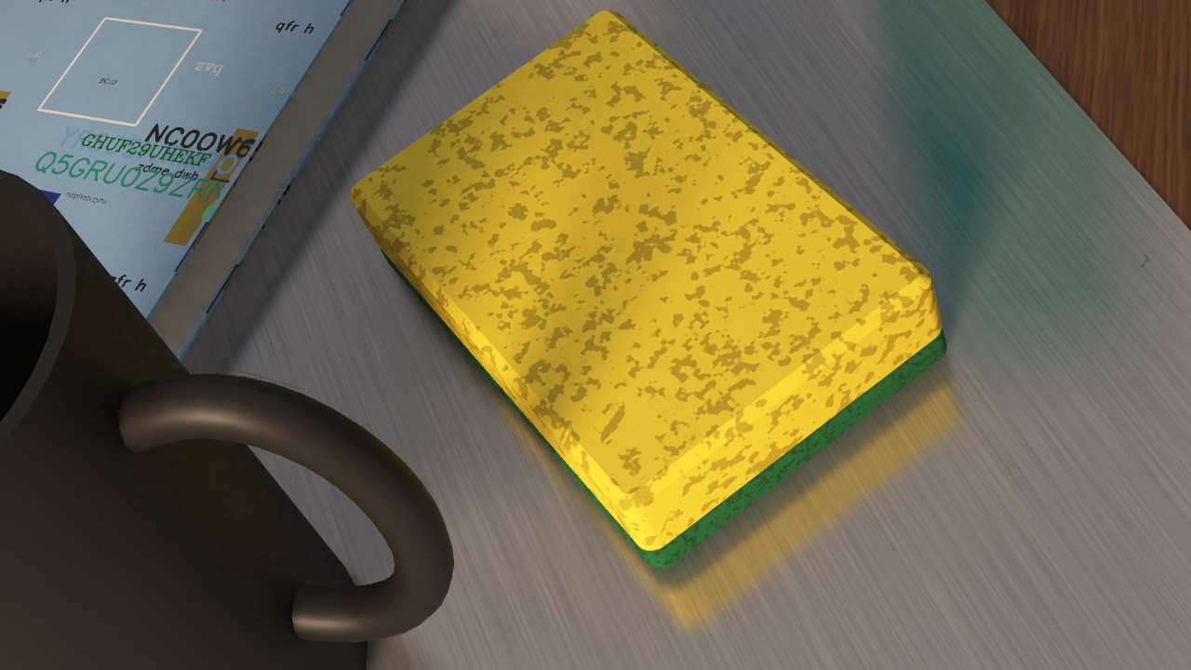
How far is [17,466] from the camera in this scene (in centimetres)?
25.0

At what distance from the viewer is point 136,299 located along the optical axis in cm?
39.7

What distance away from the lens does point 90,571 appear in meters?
0.27

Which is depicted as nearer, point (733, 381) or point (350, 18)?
point (733, 381)

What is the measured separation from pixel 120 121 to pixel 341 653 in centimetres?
16.6

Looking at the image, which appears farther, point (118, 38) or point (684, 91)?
point (118, 38)

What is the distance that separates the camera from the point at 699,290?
1.123 feet

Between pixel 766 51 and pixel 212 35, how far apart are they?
0.14 m

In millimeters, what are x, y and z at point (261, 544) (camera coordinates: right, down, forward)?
(-57, 36, 307)

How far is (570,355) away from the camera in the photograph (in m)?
0.34

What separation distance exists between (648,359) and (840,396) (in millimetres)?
37

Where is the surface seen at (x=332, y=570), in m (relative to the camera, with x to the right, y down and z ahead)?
(-0.050, 0.045, 0.340)

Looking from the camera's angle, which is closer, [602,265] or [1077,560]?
[1077,560]

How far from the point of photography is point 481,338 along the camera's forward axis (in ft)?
1.15

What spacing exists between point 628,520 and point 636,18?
153mm

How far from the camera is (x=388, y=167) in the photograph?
38.7cm

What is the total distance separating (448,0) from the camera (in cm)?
45.3
